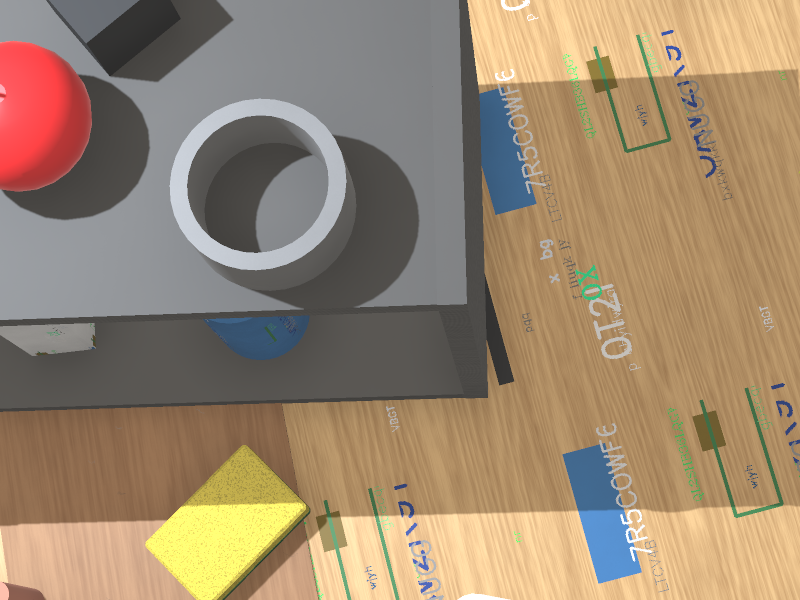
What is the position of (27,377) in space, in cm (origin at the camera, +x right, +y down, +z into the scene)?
(-27.0, 5.6, 127.6)

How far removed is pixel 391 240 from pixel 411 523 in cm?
33.3

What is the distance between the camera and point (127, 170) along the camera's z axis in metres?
0.99

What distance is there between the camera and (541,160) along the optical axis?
129.6cm

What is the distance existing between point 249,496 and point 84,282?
29.7 centimetres

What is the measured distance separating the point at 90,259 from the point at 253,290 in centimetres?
9.4

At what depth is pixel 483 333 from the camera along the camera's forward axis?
121.0cm

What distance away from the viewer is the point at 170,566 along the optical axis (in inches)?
48.23

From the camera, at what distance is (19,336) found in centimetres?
121.4

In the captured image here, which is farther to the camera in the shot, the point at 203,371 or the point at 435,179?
the point at 203,371

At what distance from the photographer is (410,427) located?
126.1 centimetres

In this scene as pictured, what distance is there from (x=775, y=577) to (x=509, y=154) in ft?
1.17

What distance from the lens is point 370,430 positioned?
4.142 feet

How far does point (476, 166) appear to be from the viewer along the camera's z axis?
1.19 m

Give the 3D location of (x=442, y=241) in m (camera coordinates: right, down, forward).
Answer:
(0.023, -0.032, 0.970)

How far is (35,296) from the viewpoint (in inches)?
38.73

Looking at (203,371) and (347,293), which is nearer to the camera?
(347,293)

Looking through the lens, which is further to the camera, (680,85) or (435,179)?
(680,85)

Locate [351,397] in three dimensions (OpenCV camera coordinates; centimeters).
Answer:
(-3.4, 6.9, 125.2)

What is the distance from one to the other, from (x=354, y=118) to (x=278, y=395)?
0.32 metres

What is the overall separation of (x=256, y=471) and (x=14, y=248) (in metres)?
0.31
